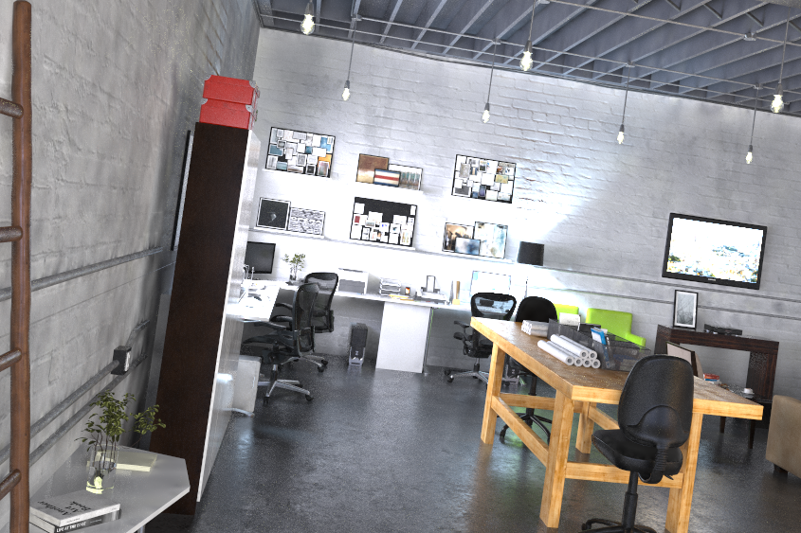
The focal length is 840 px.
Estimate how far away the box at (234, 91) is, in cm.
453.3
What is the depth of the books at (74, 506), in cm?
283.4
